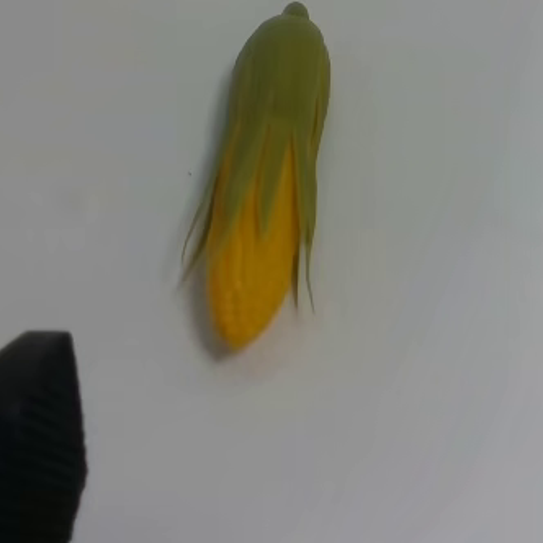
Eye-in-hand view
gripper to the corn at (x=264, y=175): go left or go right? Left for the corn at (x=264, y=175).
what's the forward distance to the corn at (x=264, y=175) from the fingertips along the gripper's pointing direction 296 mm ahead.
